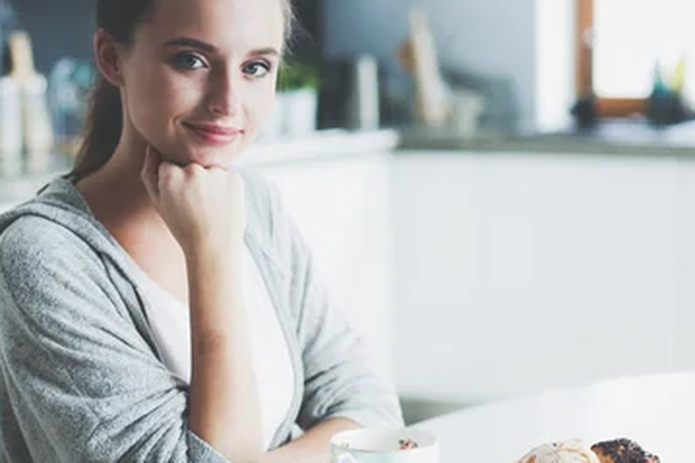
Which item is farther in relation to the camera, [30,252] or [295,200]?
[295,200]

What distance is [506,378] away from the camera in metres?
3.79

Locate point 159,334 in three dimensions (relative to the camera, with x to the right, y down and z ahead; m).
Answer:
(-0.19, 0.10, 1.39)

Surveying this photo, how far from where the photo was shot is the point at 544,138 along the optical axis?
3574 millimetres

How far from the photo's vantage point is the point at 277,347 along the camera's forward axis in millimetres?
1533

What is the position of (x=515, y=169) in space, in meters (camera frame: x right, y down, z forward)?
(0.45, -0.16, 3.66)

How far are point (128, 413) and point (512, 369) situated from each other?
2625 mm

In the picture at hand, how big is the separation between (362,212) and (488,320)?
0.46 meters

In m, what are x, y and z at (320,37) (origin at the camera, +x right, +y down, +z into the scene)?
(-0.09, -0.61, 4.38)

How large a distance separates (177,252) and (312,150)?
80.7 inches

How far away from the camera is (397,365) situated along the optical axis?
3987 millimetres

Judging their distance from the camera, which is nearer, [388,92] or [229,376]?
[229,376]

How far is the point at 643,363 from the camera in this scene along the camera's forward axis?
140 inches

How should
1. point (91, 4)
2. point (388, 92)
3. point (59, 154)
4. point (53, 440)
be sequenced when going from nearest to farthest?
point (53, 440) < point (59, 154) < point (91, 4) < point (388, 92)

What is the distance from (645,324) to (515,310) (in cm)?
37

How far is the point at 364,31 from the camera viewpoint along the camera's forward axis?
4.29 meters

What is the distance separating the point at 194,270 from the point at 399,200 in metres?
2.57

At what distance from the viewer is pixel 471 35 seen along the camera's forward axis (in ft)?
13.5

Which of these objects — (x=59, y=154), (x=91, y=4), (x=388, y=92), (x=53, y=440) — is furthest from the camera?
(x=388, y=92)

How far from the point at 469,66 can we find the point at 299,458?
291 centimetres

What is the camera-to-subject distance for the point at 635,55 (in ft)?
13.4

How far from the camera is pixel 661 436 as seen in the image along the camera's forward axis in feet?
4.66

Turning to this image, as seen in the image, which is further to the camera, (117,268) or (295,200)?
(295,200)
